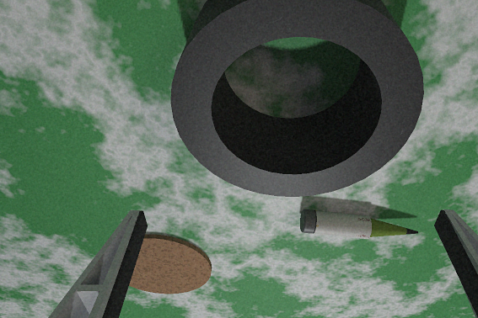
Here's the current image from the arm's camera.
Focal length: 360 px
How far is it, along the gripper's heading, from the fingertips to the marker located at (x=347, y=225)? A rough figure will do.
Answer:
The marker located at (x=347, y=225): 10 centimetres.
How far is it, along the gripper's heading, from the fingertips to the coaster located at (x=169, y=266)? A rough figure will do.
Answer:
The coaster located at (x=169, y=266): 11 centimetres.
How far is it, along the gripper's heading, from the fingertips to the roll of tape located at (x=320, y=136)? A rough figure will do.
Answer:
The roll of tape located at (x=320, y=136): 9 centimetres.
